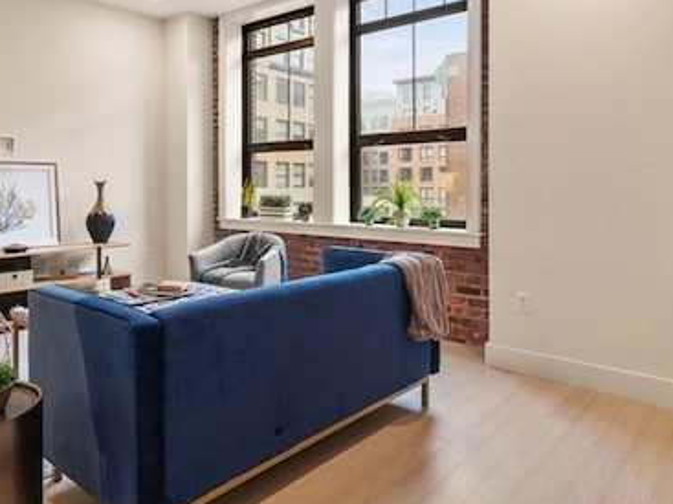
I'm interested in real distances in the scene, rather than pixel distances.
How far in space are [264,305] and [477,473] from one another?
3.89 feet

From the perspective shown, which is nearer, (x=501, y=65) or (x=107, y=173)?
(x=501, y=65)

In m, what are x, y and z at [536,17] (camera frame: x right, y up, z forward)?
(1.20, 1.43, 3.47)

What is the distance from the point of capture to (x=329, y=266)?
3.39 m

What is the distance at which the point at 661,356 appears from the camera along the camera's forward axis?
3.27 meters

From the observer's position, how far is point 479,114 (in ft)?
13.4

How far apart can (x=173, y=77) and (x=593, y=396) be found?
4735 mm

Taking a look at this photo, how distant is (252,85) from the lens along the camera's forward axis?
5.86m

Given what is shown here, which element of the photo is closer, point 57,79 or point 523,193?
point 523,193

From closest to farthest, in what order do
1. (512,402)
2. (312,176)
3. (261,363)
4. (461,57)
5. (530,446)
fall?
(261,363) → (530,446) → (512,402) → (461,57) → (312,176)

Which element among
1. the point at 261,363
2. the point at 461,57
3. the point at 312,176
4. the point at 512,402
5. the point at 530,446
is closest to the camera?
the point at 261,363

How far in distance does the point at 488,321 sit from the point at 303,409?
211 cm

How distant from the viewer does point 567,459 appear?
2666mm

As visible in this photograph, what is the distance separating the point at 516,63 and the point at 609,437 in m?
2.16

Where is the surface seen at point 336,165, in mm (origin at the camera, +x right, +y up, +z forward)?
(-16, 771, 4951)

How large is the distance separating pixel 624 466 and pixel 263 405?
1602mm

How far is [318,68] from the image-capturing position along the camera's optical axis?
4.96 m

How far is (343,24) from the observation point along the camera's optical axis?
16.0 ft

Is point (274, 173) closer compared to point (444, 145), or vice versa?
point (444, 145)

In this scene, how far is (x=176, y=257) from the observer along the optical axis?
19.2ft

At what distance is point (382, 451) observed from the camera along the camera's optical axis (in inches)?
104

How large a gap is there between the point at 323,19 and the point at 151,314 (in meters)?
3.87

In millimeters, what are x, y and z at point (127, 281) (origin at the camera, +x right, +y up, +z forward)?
(-2017, -277, 5240)
